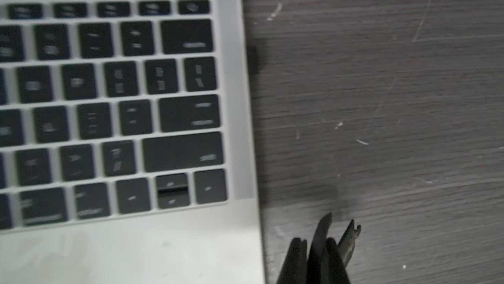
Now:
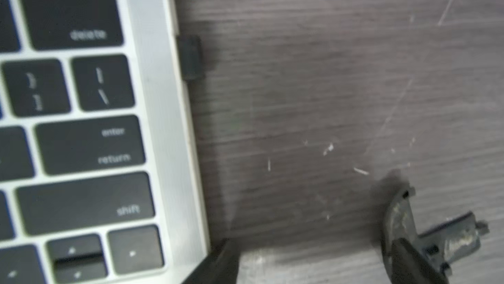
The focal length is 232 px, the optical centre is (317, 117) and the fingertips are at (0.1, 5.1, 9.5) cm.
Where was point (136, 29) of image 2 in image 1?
[222, 42]
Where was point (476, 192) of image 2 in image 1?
[449, 162]
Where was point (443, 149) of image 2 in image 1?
[422, 128]
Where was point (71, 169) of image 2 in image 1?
[176, 128]
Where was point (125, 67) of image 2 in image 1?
[213, 65]
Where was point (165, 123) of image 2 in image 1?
[235, 100]
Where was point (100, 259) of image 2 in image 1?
[186, 191]
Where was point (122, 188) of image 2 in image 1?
[205, 142]
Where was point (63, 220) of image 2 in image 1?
[167, 163]
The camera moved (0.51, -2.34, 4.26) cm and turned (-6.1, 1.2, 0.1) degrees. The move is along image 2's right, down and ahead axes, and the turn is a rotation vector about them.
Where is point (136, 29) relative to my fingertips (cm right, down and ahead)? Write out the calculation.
Same point in image 1: (222, 42)
Lens distortion: small
Without the rotation = (222, 42) rotated by (6.1, -1.2, -0.1) degrees = (212, 13)
Parallax in x = 212 − 136 = 76 px
Pixels from centre = 212 − 317 = -105 px
Depth = (focal length × move right − pixels from centre × move ahead) ÷ parallax = (232 × 0.51 − (-105) × 4.26) ÷ 76 = (118.32 − (-447.3)) ÷ 76 = 565.62 ÷ 76 = 7.4 cm
Right of the camera ≈ -5.8 cm
Down from the camera ≈ -2.6 cm
From the fingertips = (right, down, depth) − fingertips = (-5.8, -2.6, 7.4) − (0.1, 5.1, 9.5) = (-5.9, -7.7, -2.1) cm
Between the fingers? no
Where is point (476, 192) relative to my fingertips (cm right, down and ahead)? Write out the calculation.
Same point in image 1: (449, 162)
Lens distortion: small
Without the rotation = (449, 162) rotated by (6.1, -1.2, -0.1) degrees = (441, 136)
Parallax in y = 136 − 192 = -56 px
Pixels from centre = 136 − 117 = 19 px
Depth = (focal length × move down − pixels from centre × move ahead) ÷ parallax = (232 × (-2.34) − 19 × 4.26) ÷ (-56) = (-542.88 − 80.94) ÷ (-56) = -623.82 ÷ (-56) = 11.1 cm
Right of the camera ≈ 7.6 cm
Down from the camera ≈ 3.4 cm
From the fingertips = (right, down, depth) − fingertips = (7.6, 3.4, 11.1) − (0.1, 5.1, 9.5) = (7.5, -1.7, 1.6) cm
Between the fingers? no
